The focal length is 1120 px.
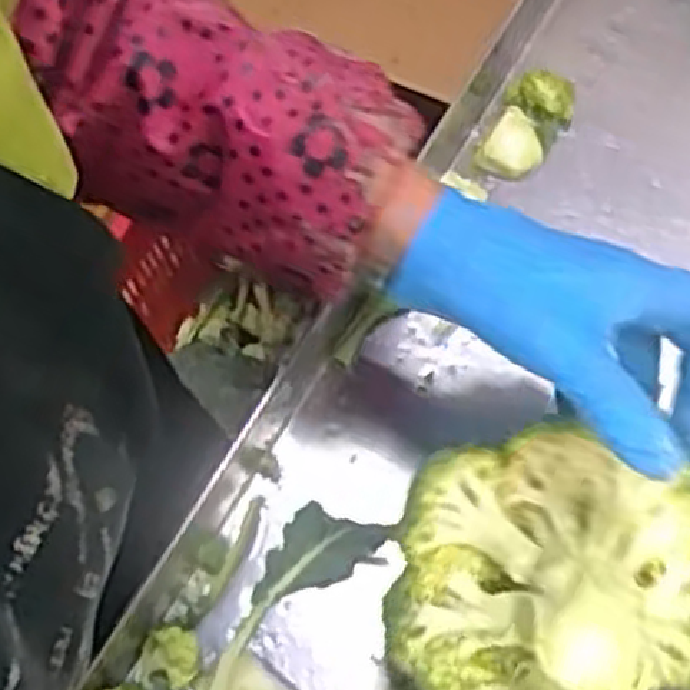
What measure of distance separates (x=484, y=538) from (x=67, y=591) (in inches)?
7.16

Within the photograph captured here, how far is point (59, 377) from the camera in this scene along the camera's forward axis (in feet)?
1.126

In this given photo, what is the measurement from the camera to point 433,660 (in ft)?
1.496

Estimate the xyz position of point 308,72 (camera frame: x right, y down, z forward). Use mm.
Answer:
(-14, -106, 431)

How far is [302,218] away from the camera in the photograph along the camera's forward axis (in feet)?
1.410

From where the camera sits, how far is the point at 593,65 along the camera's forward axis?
627 millimetres

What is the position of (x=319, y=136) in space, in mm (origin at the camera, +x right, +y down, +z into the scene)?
(-9, -78, 415)

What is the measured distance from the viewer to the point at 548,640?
15.86 inches

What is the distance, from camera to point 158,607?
0.532 m

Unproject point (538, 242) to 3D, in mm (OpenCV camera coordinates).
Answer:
(74, -39, 425)

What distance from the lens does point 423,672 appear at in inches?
17.91

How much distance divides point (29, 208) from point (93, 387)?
0.092m

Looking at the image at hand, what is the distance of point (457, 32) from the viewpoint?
990mm

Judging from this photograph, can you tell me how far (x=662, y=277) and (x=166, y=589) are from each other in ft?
0.889

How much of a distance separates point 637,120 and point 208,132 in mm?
285

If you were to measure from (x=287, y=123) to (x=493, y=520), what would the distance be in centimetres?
18.0

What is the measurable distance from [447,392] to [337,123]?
0.609 feet

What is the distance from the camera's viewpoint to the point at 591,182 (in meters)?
0.599
